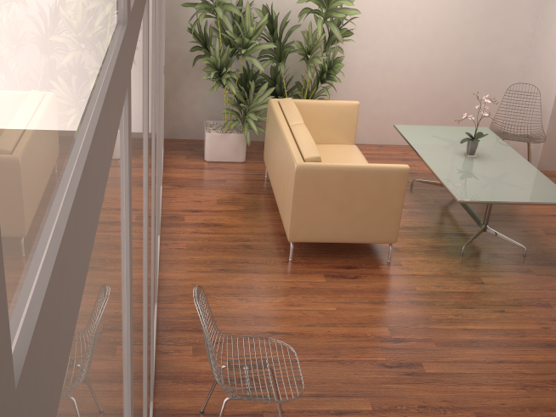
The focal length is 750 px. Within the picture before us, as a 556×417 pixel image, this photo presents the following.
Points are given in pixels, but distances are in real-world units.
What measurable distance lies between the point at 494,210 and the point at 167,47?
3673 mm

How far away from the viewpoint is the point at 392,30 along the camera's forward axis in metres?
8.14

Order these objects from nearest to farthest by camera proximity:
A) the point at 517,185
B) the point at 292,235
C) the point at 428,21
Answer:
the point at 292,235
the point at 517,185
the point at 428,21

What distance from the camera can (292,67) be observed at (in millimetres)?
8165

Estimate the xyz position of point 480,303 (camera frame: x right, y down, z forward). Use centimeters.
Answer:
(145, 69, 550)

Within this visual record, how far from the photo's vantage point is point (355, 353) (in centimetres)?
478

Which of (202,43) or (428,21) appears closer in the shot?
(202,43)

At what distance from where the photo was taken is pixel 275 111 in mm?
6754

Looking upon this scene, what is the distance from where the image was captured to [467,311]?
539 centimetres

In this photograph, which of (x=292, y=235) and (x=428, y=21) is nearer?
(x=292, y=235)

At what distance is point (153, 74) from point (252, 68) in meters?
5.01

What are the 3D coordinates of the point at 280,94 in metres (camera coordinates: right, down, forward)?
(0.02, -1.18, 7.87)

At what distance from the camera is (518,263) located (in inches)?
242

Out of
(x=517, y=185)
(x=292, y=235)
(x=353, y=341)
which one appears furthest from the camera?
(x=517, y=185)

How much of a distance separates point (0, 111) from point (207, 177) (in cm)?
704

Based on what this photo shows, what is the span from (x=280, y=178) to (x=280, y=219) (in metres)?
0.45

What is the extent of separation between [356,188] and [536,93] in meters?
3.56

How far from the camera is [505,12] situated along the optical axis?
27.0ft

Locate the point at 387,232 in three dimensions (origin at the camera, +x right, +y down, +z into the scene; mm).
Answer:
(836, 186, 5864)

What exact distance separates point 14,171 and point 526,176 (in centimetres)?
639

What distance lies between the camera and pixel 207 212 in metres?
6.58

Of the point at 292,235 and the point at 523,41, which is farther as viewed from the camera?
the point at 523,41

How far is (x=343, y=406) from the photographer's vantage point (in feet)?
14.0
